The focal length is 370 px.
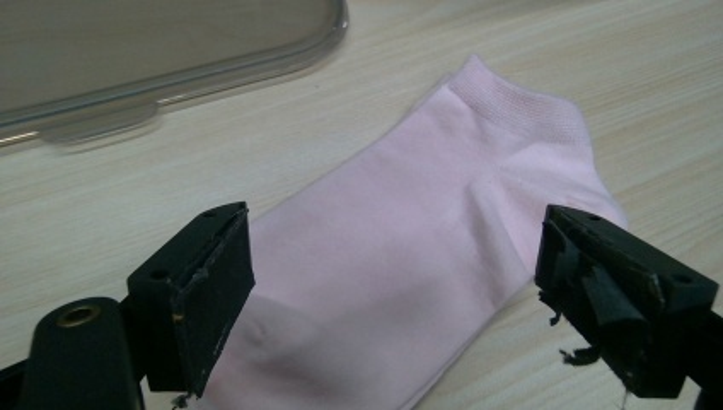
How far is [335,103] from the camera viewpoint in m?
0.17

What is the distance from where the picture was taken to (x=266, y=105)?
0.16m

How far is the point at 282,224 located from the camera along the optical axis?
0.477ft

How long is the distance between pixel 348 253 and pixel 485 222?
0.06 metres

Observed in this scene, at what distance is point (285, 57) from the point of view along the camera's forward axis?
0.567ft

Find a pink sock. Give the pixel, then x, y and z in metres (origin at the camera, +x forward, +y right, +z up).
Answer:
(427, 257), at (0.146, 0.026, -0.020)

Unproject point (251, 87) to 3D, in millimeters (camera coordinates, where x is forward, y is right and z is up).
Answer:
(167, -50, 53)

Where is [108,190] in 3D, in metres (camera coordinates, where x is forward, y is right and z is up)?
(0.142, -0.098, 0.006)

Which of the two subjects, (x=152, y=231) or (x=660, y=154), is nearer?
(x=152, y=231)

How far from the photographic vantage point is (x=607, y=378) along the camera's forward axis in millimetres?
138

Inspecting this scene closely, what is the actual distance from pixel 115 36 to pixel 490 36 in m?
0.18

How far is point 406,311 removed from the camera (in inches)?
5.40

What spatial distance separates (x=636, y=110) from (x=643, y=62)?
35 millimetres

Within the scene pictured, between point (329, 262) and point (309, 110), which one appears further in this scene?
point (309, 110)

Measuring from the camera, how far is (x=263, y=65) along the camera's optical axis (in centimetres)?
16.9

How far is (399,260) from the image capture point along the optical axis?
14.4 cm
